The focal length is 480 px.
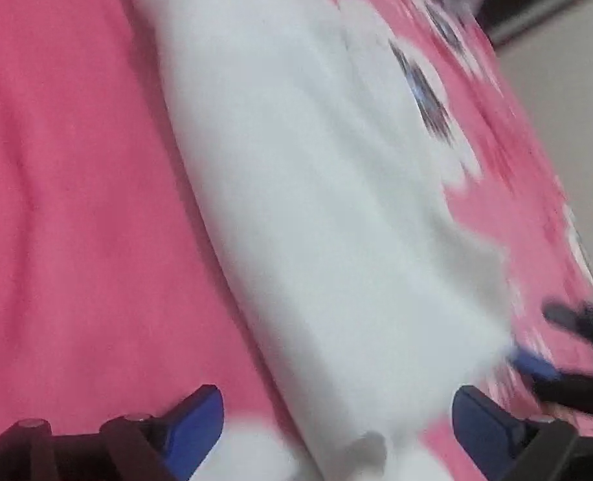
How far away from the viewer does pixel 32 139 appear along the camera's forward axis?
149 millimetres

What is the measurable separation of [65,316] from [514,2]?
2971 mm

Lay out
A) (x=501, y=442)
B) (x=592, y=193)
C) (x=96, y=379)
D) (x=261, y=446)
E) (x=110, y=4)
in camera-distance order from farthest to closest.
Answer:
1. (x=592, y=193)
2. (x=110, y=4)
3. (x=261, y=446)
4. (x=96, y=379)
5. (x=501, y=442)

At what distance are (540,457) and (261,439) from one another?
110 mm

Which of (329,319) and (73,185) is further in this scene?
(329,319)

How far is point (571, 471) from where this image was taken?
0.245 feet

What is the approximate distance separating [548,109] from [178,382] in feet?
6.550

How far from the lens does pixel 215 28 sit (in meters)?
0.199

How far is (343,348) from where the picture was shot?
18.5cm

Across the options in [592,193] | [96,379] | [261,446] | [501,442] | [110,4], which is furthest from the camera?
[592,193]

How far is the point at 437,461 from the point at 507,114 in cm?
75.1

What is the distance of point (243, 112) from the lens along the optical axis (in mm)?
194

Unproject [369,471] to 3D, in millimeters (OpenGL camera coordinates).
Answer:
(28, -91, -175)

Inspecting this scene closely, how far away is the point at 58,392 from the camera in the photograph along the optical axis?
121 millimetres

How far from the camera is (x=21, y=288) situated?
0.126 m

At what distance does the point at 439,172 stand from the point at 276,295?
275mm

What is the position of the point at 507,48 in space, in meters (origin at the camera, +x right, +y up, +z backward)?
(0.940, 0.904, -1.950)

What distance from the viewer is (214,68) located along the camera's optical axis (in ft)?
0.626

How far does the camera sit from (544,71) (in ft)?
5.854

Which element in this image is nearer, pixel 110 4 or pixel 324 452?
pixel 324 452

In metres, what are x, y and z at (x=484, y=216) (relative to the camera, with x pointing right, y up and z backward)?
(0.180, 0.025, -0.443)

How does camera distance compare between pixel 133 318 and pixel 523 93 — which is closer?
pixel 133 318

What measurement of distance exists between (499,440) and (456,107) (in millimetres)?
516
